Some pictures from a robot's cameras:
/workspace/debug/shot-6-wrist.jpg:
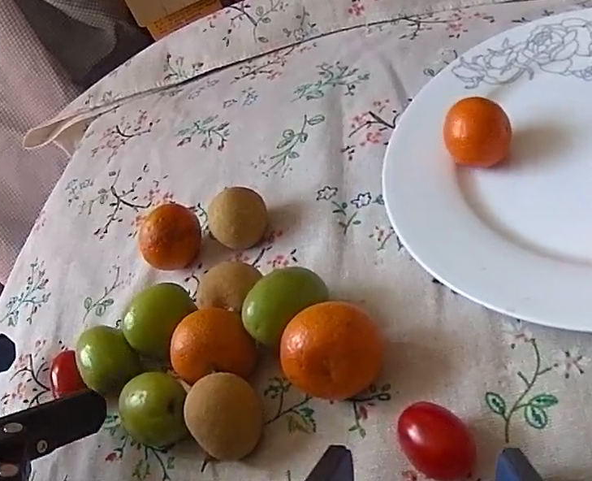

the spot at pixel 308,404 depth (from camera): 0.205 meters
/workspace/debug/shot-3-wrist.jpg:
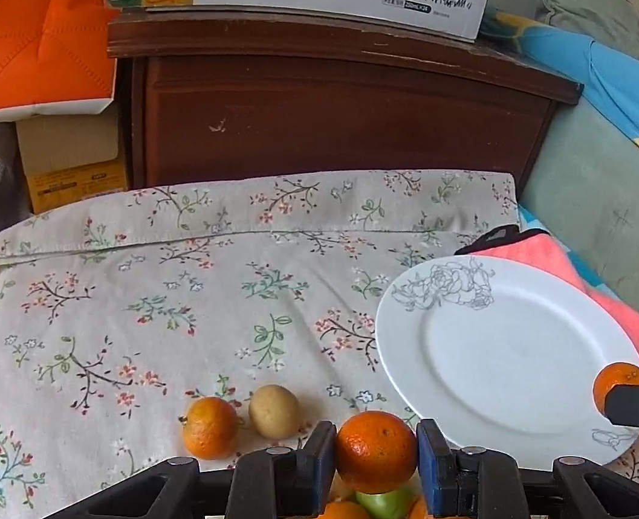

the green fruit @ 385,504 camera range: 0.174 meters
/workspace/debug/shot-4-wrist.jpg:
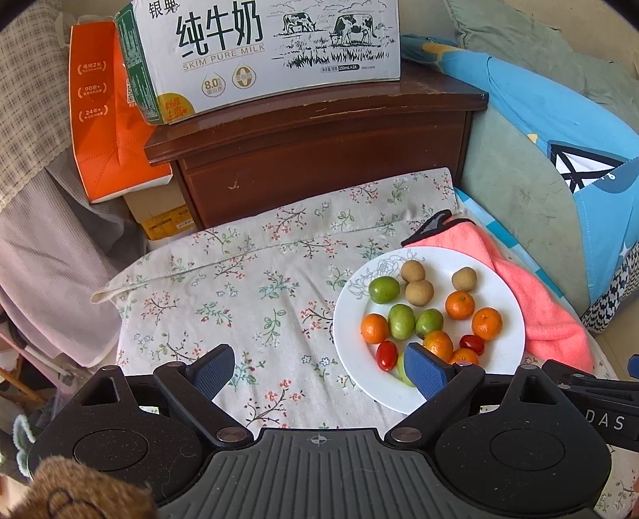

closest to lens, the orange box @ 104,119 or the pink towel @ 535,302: The pink towel
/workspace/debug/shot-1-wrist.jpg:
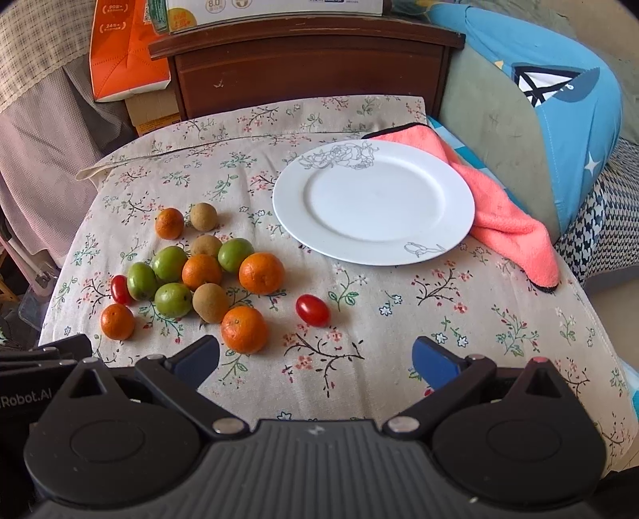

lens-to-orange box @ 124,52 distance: 0.348 meters
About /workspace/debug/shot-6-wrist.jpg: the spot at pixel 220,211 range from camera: 0.271 meters
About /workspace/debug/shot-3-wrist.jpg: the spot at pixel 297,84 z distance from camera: 0.369 meters
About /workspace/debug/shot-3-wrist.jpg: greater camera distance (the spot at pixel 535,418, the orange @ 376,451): The spot at pixel 535,418
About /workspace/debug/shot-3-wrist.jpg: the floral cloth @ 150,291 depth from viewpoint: 0.306 meters
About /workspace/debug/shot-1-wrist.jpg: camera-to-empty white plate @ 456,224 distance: 0.248 meters
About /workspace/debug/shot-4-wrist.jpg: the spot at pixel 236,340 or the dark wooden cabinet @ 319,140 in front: The spot at pixel 236,340
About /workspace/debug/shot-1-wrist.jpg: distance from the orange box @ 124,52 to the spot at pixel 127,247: 0.411 meters
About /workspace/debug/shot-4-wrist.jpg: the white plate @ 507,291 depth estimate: 0.284 meters
